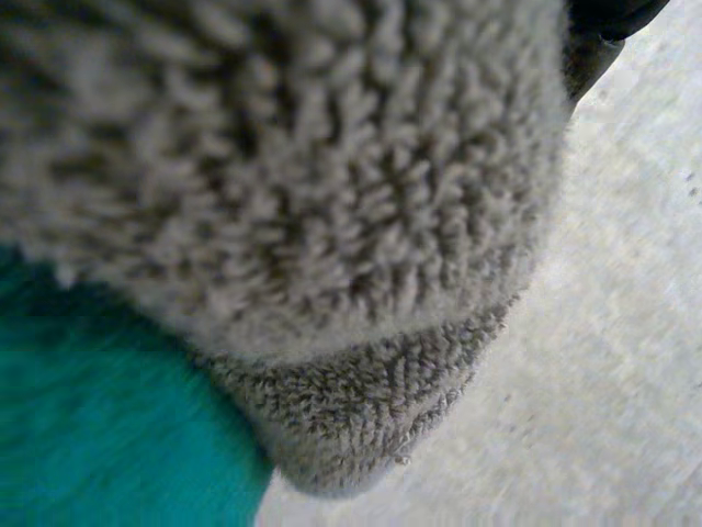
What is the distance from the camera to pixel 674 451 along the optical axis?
557 millimetres

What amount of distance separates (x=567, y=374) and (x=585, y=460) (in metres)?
0.115

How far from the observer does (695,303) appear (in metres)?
0.552

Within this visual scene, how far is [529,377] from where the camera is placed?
1.748ft

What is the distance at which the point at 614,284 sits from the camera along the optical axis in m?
0.539

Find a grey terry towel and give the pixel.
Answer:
(330,198)

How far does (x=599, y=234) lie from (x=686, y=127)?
17.7 centimetres

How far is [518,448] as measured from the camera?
0.535m

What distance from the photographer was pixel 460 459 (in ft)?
1.733

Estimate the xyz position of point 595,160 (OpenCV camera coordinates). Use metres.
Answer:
(0.306, -0.122, 0.530)

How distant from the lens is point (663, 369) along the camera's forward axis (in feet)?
1.807

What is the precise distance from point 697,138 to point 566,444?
16.56 inches

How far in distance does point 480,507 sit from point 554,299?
275 mm

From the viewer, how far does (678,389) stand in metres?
0.554

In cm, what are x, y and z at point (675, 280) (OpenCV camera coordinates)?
(42.0, 2.6, 54.7)
